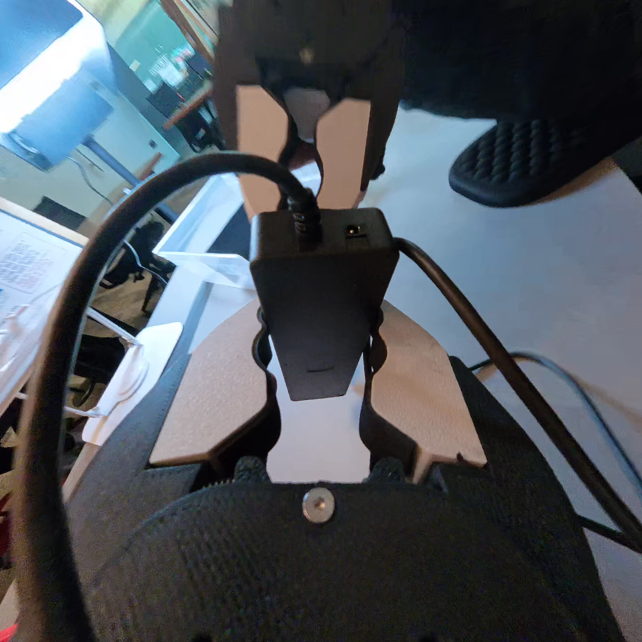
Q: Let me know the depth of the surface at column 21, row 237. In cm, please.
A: 38.5
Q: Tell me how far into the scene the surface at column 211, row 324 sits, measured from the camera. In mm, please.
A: 463
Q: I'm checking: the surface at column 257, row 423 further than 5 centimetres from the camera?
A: yes
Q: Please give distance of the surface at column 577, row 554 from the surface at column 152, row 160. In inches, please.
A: 96.3
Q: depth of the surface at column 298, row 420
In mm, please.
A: 280
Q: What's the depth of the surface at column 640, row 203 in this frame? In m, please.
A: 0.220
